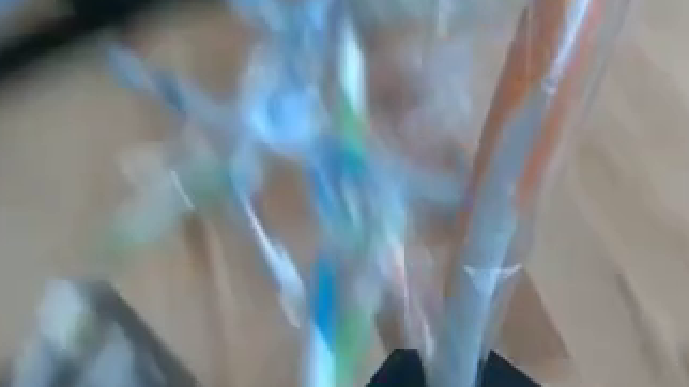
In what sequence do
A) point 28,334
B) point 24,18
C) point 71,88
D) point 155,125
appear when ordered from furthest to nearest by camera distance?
1. point 24,18
2. point 71,88
3. point 155,125
4. point 28,334

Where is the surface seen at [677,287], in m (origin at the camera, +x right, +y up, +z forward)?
(0.169, -0.048, 0.337)

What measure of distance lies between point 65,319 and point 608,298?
10.89 inches

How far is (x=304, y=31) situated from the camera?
1.753 feet

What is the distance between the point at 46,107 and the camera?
2.038 ft

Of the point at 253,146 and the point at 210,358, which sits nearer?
the point at 210,358

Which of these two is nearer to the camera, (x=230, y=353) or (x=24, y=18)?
(x=230, y=353)

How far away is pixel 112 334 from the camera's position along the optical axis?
1.150 ft

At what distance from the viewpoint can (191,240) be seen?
0.468 metres

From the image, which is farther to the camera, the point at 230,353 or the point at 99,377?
the point at 230,353

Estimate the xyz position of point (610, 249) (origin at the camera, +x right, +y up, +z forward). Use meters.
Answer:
(0.143, -0.030, 0.362)

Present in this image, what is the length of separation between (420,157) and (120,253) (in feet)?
0.708

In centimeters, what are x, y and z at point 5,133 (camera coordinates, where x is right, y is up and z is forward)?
(-29.3, 5.1, 61.9)

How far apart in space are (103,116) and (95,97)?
0.030m

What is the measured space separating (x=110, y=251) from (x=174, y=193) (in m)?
0.060

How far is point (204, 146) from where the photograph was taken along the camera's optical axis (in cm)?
50.2

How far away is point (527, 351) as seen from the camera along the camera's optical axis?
34.3 centimetres

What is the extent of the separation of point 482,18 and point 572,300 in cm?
23.0

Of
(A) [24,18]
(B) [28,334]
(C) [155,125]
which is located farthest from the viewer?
(A) [24,18]

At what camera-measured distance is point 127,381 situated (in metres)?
0.349

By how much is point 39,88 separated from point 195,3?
0.524 feet

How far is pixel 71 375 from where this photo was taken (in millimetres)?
347

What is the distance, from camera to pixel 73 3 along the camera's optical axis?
0.679 metres
